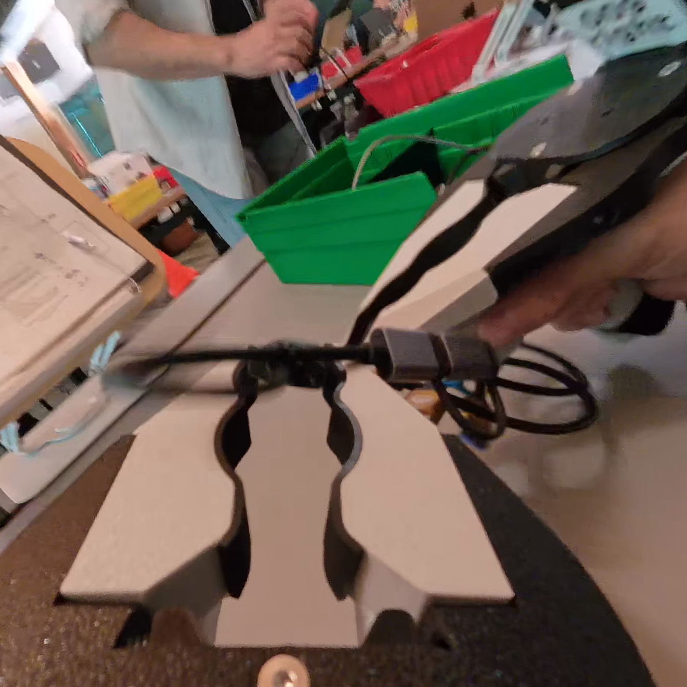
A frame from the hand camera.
Checking: how far is the spot at (62,485) from my camera right now? Round it.
14 inches
I want to know how far the spot at (494,130) is from the camera. Round it.
19 inches
Is the spot at (205,459) more distant from the camera than 1 inch? Answer yes or no.
Yes
how far the spot at (413,605) from the spot at (553,251)
Round it.
6 inches
If you measured straight from the spot at (334,249) to the spot at (494,130) with a ruler, what would you get? Round it.
8 inches
